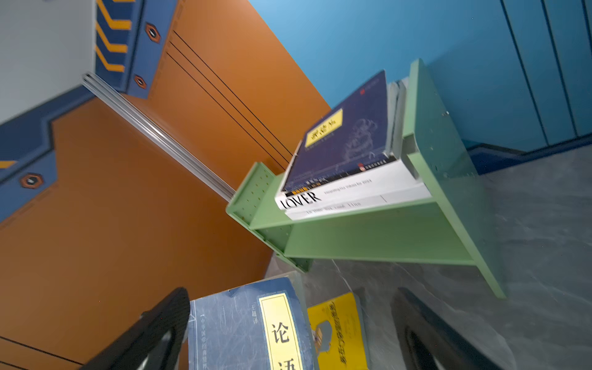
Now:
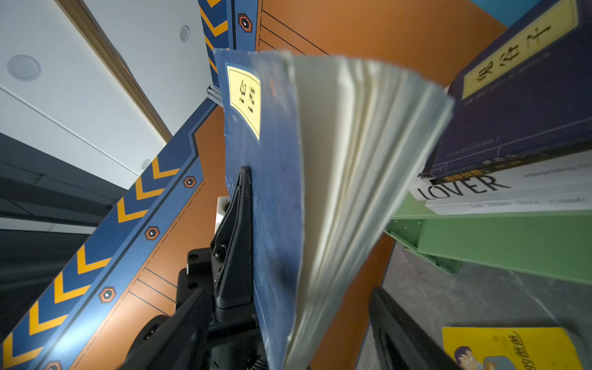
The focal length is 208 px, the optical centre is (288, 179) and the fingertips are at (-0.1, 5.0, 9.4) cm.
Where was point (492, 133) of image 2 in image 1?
[311, 166]
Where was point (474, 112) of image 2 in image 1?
[307, 155]
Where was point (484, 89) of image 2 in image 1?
[313, 144]
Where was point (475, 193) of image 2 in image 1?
[308, 203]
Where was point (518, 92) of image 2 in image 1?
[322, 148]
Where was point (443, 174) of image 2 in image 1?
[291, 189]
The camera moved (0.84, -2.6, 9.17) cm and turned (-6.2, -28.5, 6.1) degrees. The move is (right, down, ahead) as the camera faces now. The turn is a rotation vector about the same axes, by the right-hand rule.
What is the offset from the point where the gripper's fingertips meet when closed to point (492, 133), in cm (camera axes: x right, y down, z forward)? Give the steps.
Match in image 1: (311, 166)
Lens distortion: small
Corrected for the turn = (311, 166) rotated by (6.2, 28.5, -6.1) degrees = (430, 128)
Shift in x = 430 - 492 = -62 px
Pixels from centre = 430 - 288 = 142 px
Depth = (focal length * move right - pixels from centre * move ahead) / shift = (208 * 0.84 - 142 * 9.17) / (-62) = (174.72 - 1302.14) / (-62) = -1127.42 / (-62) = 18.2 cm
Right of the camera ≈ 17.9 cm
Down from the camera ≈ -3.8 cm
From the fingertips = (right, down, depth) - fingertips = (17.9, -3.8, 18.2) - (-0.1, 5.0, 9.4) = (18.0, -8.8, 8.8) cm
Between the fingers? no
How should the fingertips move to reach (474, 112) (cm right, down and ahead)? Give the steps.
Match in image 1: (307, 155)
Lens distortion: small
Corrected for the turn = (307, 155) rotated by (6.2, 28.5, -6.1) degrees = (424, 116)
Shift in x = 424 - 474 = -50 px
Pixels from centre = 424 - 288 = 136 px
Depth = (focal length * move right - pixels from centre * move ahead) / shift = (208 * 0.84 - 136 * 9.17) / (-50) = (174.72 - 1247.12) / (-50) = -1072.4 / (-50) = 21.4 cm
Right of the camera ≈ 19.1 cm
Down from the camera ≈ -6.5 cm
From the fingertips = (right, down, depth) - fingertips = (19.1, -6.5, 21.4) - (-0.1, 5.0, 9.4) = (19.2, -11.5, 12.0) cm
Between the fingers? no
